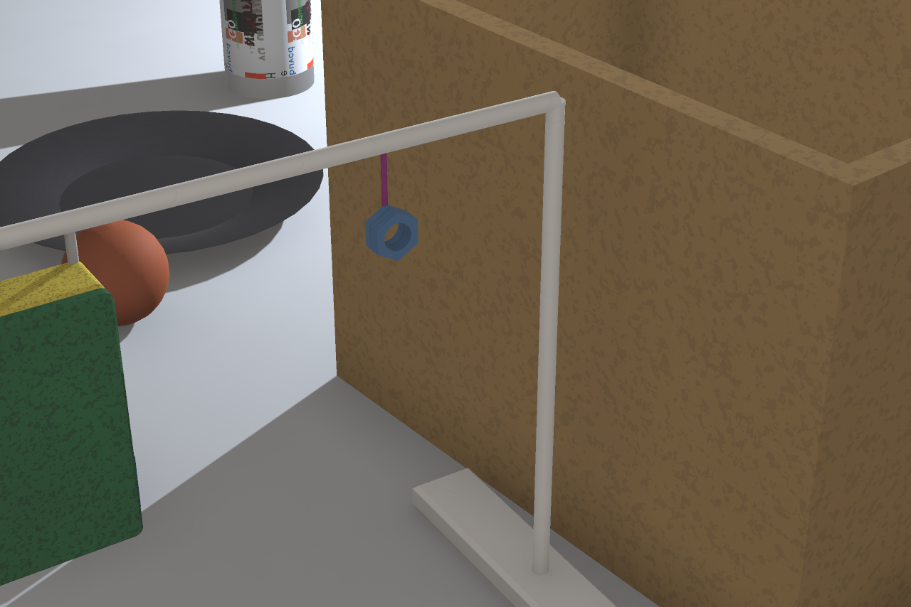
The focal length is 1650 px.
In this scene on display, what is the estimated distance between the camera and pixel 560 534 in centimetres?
72.8

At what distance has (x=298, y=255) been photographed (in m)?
0.96

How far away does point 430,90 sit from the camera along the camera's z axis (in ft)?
2.29

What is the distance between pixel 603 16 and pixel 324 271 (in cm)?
21.9

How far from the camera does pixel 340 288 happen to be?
2.665 ft

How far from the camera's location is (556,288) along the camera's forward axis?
619 millimetres

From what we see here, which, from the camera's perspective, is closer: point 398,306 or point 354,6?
point 354,6

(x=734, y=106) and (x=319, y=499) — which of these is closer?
(x=319, y=499)

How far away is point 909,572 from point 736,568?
80 millimetres

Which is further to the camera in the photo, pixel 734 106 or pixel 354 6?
pixel 734 106

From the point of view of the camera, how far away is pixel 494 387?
0.73 metres

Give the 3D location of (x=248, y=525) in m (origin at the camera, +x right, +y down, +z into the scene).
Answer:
(-0.092, 0.099, 0.735)

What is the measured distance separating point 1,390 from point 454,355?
0.974ft

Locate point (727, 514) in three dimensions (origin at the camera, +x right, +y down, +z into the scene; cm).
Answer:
(10.4, 8.1, 63.4)

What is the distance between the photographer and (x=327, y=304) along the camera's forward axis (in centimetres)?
90.7

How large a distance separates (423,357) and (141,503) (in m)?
0.14

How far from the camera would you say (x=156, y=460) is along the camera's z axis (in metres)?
0.78
